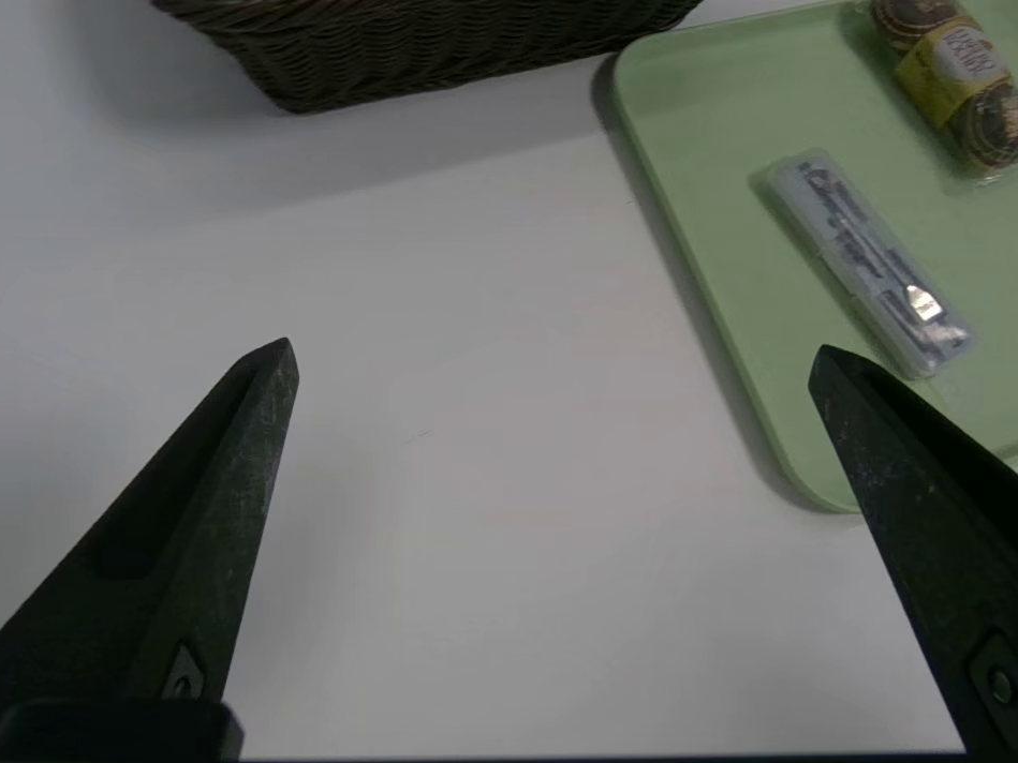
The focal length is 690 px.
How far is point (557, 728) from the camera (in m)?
0.264
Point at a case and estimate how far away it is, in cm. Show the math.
Position in the image: (873, 263)
Edge pixels: (785, 160), (947, 364)
Size in the image = sqrt((947 - 785)^2 + (364 - 160)^2) = 260 px
True size ≈ 12.5 cm
Distance from the camera = focal length * true size / size in the image = 690 * 12.5 / 260 = 33.2 cm
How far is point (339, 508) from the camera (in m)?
0.285
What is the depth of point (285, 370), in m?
0.117
